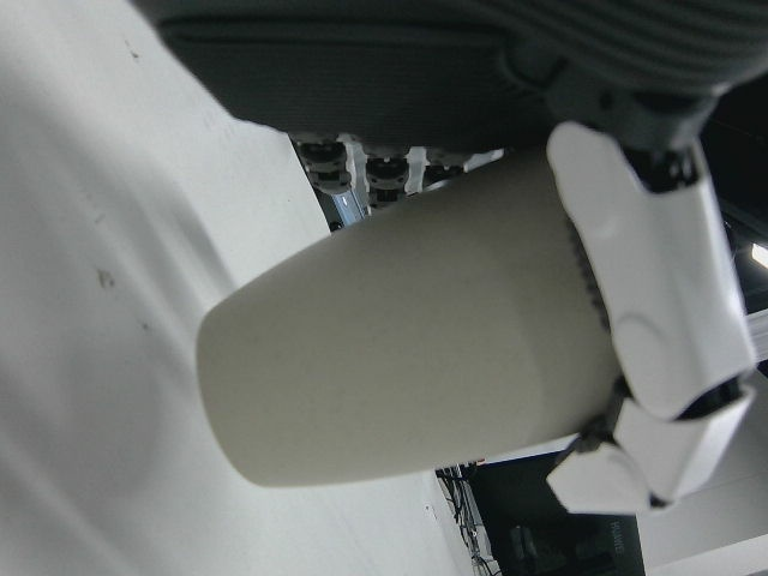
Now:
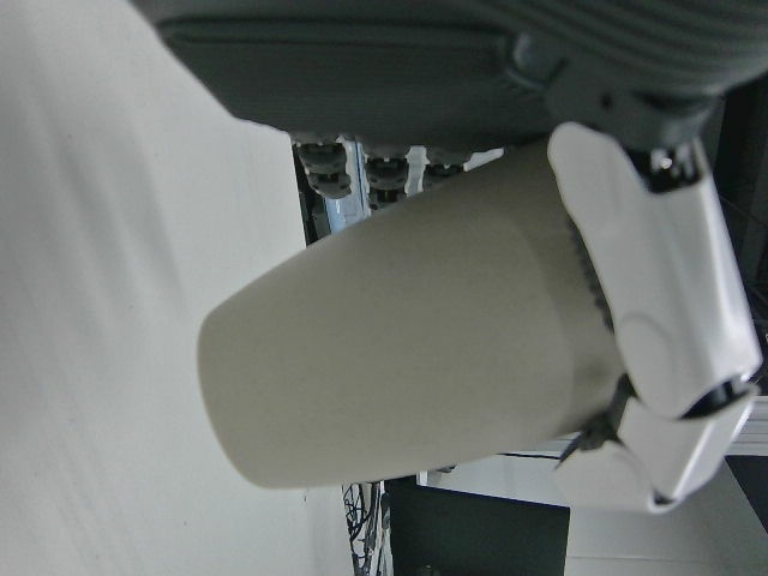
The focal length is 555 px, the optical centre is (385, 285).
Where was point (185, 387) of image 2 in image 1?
[372, 480]
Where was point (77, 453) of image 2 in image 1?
[362, 561]
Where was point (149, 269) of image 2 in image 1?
hidden
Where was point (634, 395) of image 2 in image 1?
on the gripper
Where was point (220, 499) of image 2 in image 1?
[409, 548]
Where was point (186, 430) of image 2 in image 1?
[383, 510]
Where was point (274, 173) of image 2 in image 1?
hidden
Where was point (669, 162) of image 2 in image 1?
moved
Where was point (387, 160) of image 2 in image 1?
on the gripper
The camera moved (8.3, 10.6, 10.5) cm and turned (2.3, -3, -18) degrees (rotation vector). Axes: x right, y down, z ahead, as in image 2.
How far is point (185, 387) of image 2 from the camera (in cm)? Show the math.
Match in image 1: (372, 480)
Lens distortion: small
With the camera's turn undone = (372, 480) rotated by (-2.3, 3, 18) degrees = (337, 495)
Disparity in x = 337 - 185 = 152 px
Pixels from centre = 337 - 385 = -48 px
Depth = (focal length * move right - pixels from centre * move ahead) / disparity = (555 * 8.3 - (-48) * 10.5) / 152 = (4606.5 - (-504)) / 152 = 5110.5 / 152 = 33.6 cm
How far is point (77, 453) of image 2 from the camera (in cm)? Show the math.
Match in image 1: (362, 561)
Lens distortion: small
With the camera's turn undone = (362, 561) rotated by (-2.3, 3, 18) degrees = (301, 571)
Disparity in x = 301 - 77 = 224 px
Pixels from centre = 301 - 385 = -84 px
Depth = (focal length * move right - pixels from centre * move ahead) / disparity = (555 * 8.3 - (-84) * 10.5) / 224 = (4606.5 - (-882)) / 224 = 5488.5 / 224 = 24.5 cm
